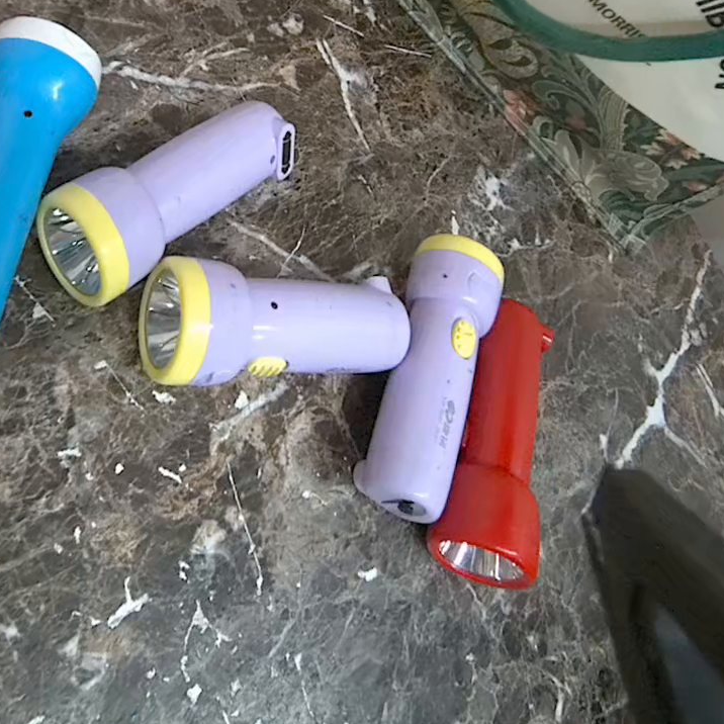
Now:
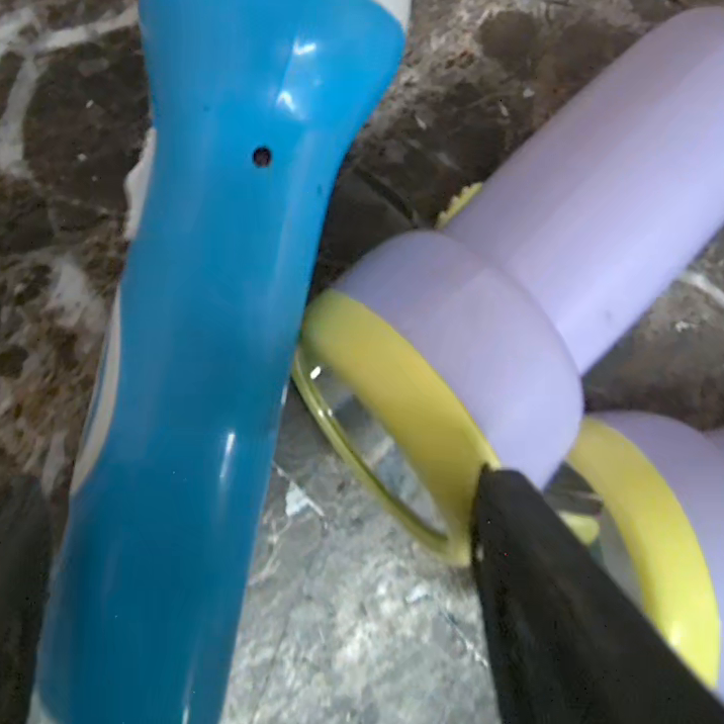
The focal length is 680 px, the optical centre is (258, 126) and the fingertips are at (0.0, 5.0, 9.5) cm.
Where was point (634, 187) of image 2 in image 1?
[199, 158]
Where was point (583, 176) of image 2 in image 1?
[177, 152]
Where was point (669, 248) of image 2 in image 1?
[217, 189]
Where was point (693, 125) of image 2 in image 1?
[228, 138]
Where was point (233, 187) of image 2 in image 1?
[13, 124]
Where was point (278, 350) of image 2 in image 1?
[33, 195]
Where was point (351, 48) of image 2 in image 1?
[69, 78]
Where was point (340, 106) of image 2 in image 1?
[67, 100]
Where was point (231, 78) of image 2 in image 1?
[15, 80]
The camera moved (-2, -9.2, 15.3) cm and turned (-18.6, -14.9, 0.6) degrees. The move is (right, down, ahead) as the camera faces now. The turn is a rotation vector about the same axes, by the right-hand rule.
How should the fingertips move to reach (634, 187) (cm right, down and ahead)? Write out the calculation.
Same point in image 1: (199, 158)
Lens distortion: small
With the camera's turn undone = (199, 158) rotated by (18.6, 14.9, -0.6) degrees = (379, -70)
Shift in y = -70 - 187 = -257 px
Pixels from centre = -70 - 126 = -196 px
Depth = (focal length · move down - pixels from centre · move ahead) / shift = (680 · (-9.2) - (-196) · 15.3) / (-257) = (-6256 - (-2998.8)) / (-257) = -3257.2 / (-257) = 12.7 cm
Right of the camera = (x - centre x) · depth / focal length = (634 - 258) · 12.7 / 680 = 7.0 cm
Down from the camera = (y - centre y) · depth / focal length = (187 - 126) · 12.7 / 680 = 1.1 cm
From the fingertips = (right, down, depth) - fingertips = (7.0, 1.1, 12.7) - (0.0, 5.0, 9.5) = (7.0, -3.9, 3.2) cm
Would closing now pinch that exact spot? no
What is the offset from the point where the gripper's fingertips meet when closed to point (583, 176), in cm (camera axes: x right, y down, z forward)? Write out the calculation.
Same point in image 1: (177, 152)
Lens distortion: small
With the camera's turn undone = (177, 152) rotated by (18.6, 14.9, -0.6) degrees = (356, -76)
Shift in y = -76 - 176 = -252 px
Pixels from centre = -76 - 126 = -202 px
Depth = (focal length · move down - pixels from centre · move ahead) / shift = (680 · (-9.2) - (-202) · 15.3) / (-252) = (-6256 - (-3090.6)) / (-252) = -3165.4 / (-252) = 12.6 cm
Right of the camera = (x - centre x) · depth / focal length = (583 - 258) · 12.6 / 680 = 6.0 cm
Down from the camera = (y - centre y) · depth / focal length = (176 - 126) · 12.6 / 680 = 0.9 cm
From the fingertips = (right, down, depth) - fingertips = (6.0, 0.9, 12.6) - (0.0, 5.0, 9.5) = (6.0, -4.1, 3.1) cm
Would closing now pinch that exact spot? no
